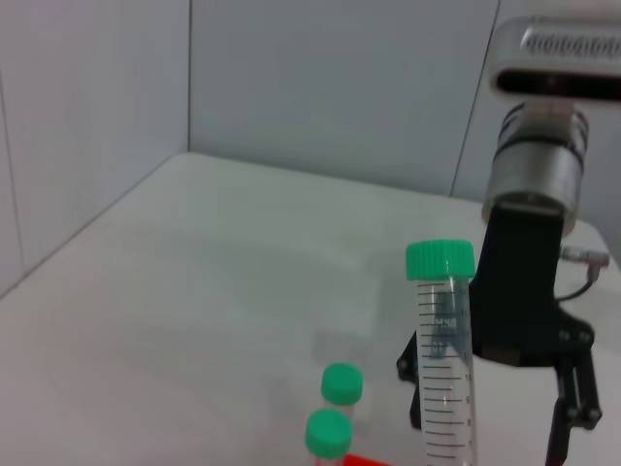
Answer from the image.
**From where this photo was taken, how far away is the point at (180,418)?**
Roughly 40.9 cm

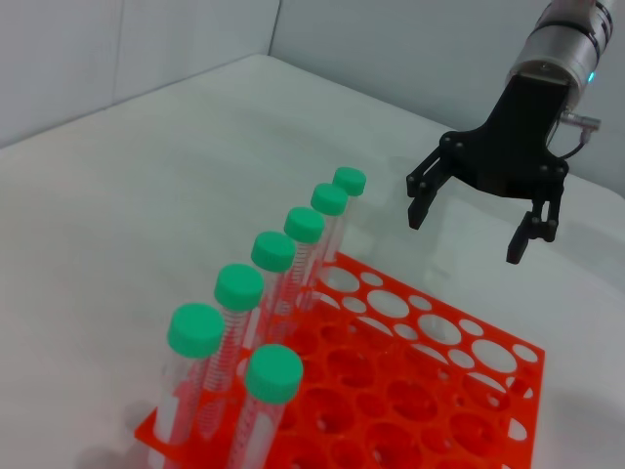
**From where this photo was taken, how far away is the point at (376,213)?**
Roughly 59.9 cm

